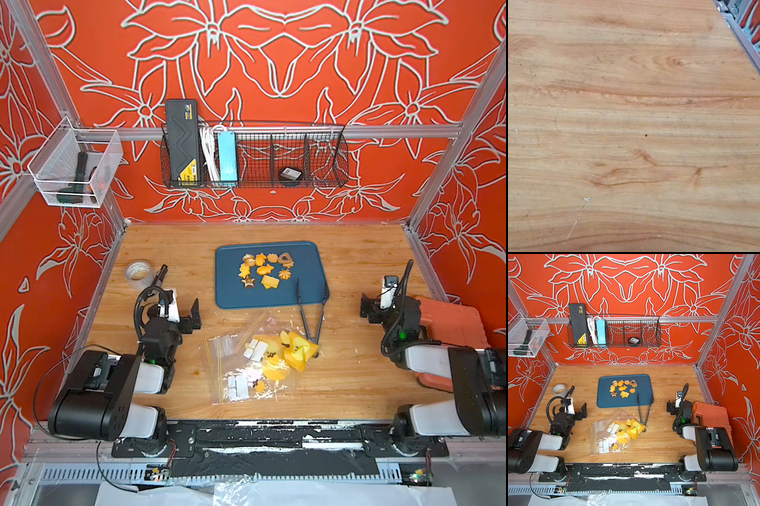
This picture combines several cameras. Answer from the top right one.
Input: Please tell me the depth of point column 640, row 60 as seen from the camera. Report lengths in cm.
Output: approximately 31.9cm
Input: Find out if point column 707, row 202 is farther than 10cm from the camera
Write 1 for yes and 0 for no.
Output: 1
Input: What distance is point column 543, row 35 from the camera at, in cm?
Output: approximately 30.8cm
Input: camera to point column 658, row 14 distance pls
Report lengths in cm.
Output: approximately 38.9cm
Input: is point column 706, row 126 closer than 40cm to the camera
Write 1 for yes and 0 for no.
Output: 1
